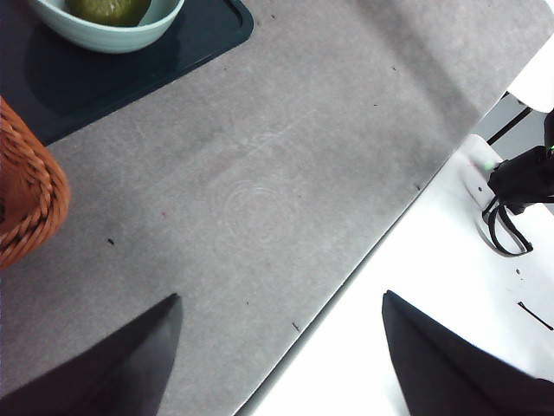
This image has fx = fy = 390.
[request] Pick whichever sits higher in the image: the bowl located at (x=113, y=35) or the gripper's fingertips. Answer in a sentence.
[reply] The bowl located at (x=113, y=35) is higher in the image.
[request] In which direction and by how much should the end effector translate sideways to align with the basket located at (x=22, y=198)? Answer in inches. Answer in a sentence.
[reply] The lateral offset of the basket located at (x=22, y=198) from the gripper fingertips is 6.3 inches left.
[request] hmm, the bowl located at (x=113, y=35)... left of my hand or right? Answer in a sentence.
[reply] Aligning the TCP with the bowl located at (x=113, y=35) requires a shift to the left.
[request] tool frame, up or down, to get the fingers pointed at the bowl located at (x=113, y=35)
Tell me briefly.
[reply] Move the gripper up.
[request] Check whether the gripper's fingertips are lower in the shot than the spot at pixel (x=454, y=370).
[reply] No.
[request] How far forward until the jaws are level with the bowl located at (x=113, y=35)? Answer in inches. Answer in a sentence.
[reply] Projected onto the approach axis, the distance from the fingertips to the bowl located at (x=113, y=35) comes to 8.2 inches.
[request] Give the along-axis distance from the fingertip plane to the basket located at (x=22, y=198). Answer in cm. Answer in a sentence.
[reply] Along the gripper's pointing direction, the basket located at (x=22, y=198) lies ahead of the fingertips by 12.1 centimeters.
